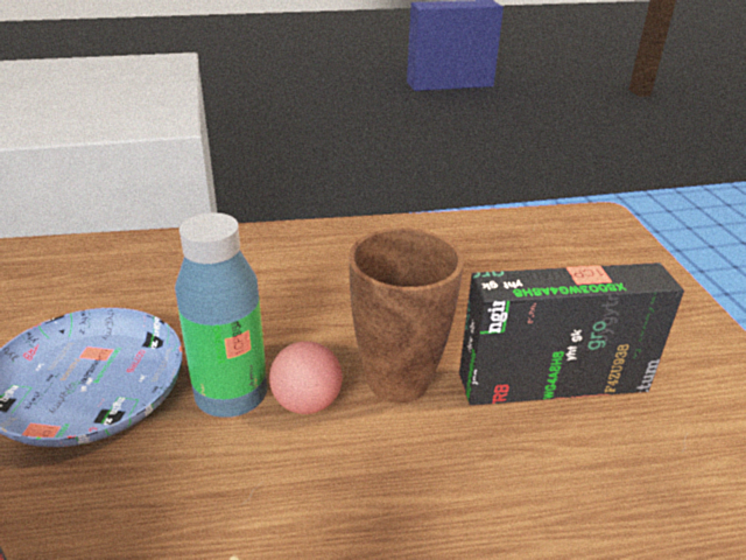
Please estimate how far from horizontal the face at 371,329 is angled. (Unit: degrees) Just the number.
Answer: 85
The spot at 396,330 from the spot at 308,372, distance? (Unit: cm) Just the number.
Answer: 5.7
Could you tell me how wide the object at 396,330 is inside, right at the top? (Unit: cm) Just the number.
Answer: 5.8
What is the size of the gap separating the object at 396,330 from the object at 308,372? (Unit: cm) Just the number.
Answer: 1.4
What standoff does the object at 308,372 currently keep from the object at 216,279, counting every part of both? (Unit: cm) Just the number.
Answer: 0.5
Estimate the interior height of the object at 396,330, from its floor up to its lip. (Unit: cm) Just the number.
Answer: 9.0
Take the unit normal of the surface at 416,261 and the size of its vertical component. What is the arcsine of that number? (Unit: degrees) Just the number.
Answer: 3
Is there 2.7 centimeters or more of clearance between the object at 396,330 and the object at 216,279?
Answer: yes
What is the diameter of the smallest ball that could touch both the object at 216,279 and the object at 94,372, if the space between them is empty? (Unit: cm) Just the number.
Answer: 0.7
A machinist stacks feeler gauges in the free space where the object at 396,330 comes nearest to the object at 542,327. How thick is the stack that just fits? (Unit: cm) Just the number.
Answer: 0.8
